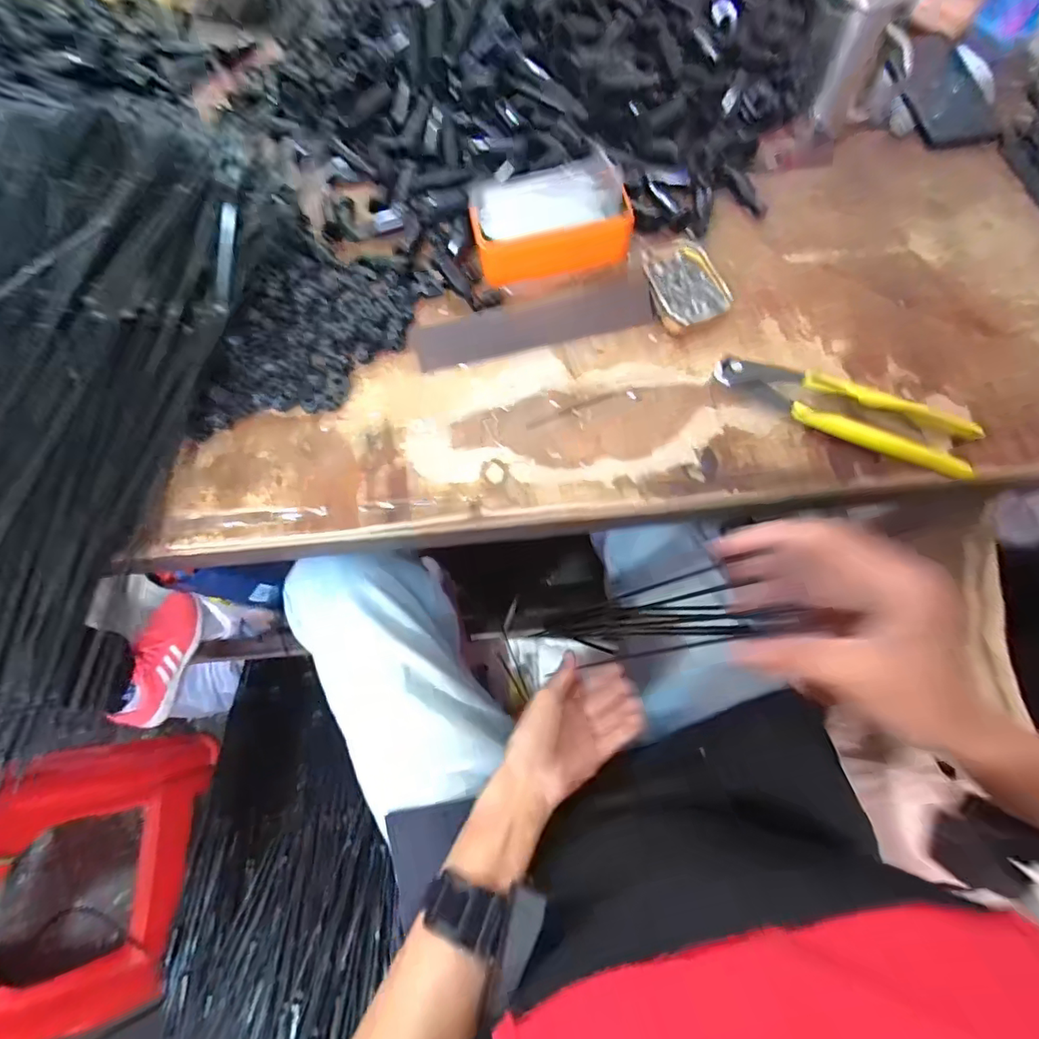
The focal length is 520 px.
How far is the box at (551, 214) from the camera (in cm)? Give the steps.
Edges: (474, 245), (632, 205)
True span across the line of sight: about 15.4 cm
Span in pixels = sqrt((632 - 474)^2 + (245 - 205)^2) = 163 px
Depth = focal length * true span / span in pixels = 520 * 15.4 / 163 = 49.1 cm
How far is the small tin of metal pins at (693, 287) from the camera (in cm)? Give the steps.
Edges: (672, 241), (705, 325)
True span across the line of sight: about 8.5 cm
Span in pixels = sqrt((705 - 672)^2 + (325 - 241)^2) = 90 px
Depth = focal length * true span / span in pixels = 520 * 8.5 / 90 = 49.1 cm
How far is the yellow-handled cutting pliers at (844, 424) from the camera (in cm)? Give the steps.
Edges: (713, 375), (969, 464)
True span across the line of sight: about 22.2 cm
Span in pixels = sqrt((969 - 713)^2 + (464 - 375)^2) = 271 px
Depth = focal length * true span / span in pixels = 520 * 22.2 / 271 = 42.6 cm
